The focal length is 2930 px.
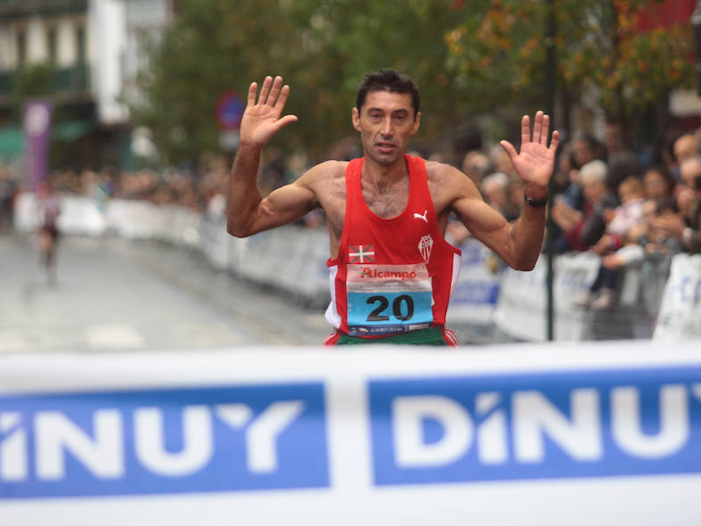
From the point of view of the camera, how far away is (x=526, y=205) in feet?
31.4

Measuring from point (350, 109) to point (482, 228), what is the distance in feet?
140

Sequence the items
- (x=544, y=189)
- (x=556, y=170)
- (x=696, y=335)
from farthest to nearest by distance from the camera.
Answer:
(x=556, y=170) > (x=696, y=335) > (x=544, y=189)

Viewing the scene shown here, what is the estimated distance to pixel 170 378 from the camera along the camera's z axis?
21.4 ft

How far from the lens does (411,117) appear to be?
10078 millimetres

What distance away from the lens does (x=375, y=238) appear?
10.0m

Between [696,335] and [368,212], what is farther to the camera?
[696,335]

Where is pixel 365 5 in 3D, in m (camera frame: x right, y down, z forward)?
(0.24, -4.19, 47.84)

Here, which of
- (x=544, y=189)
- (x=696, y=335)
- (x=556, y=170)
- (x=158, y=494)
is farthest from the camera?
(x=556, y=170)

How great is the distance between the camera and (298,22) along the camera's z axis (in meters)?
54.3

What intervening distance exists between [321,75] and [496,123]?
9295 millimetres

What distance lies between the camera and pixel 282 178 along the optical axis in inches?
1820

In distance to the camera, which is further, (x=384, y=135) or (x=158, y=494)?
(x=384, y=135)

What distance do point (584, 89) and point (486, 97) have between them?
29.2 ft

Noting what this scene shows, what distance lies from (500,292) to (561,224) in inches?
87.8

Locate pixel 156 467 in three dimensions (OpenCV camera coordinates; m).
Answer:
(-0.43, 0.45, 6.51)

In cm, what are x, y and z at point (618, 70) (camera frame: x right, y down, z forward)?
(260, -187, 2851)

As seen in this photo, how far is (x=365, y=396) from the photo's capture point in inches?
258

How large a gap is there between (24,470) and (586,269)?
1535 centimetres

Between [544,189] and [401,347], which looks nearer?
[401,347]

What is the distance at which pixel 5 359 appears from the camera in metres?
6.62

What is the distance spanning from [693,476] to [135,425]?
125cm

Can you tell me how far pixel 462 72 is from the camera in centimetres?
3131
